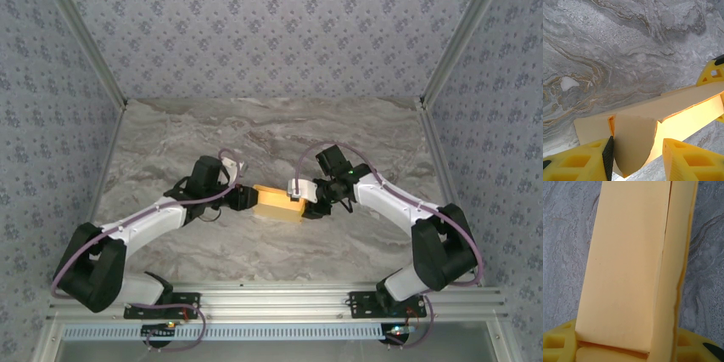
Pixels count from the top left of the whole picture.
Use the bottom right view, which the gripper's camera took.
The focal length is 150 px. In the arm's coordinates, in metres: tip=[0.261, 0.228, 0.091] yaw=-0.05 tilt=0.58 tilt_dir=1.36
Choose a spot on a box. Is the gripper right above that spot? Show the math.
Box: at (625, 264)
Going straight down, the gripper lands at: (616, 327)
Gap right in the image ≈ 0.002 m
Gap up in the image ≈ 0.036 m
Image right, in the arm's axes = (cos(yaw), sin(yaw)) = (cos(-0.05), sin(-0.05)) = (0.999, -0.050)
Image up, in the arm's axes = (-sin(yaw), cos(yaw)) = (0.050, 0.999)
Move = gap right × image right + gap up × image up = 0.002 × (0.999, -0.050) + 0.036 × (0.050, 0.999) = (0.004, 0.036) m
Target = tip + move = (0.261, 0.228) + (0.004, 0.036) = (0.265, 0.264) m
Distance to move = √(0.004² + 0.036²) = 0.036 m
Lined up (within 0.02 m)? 0.036 ≥ 0.02, so no
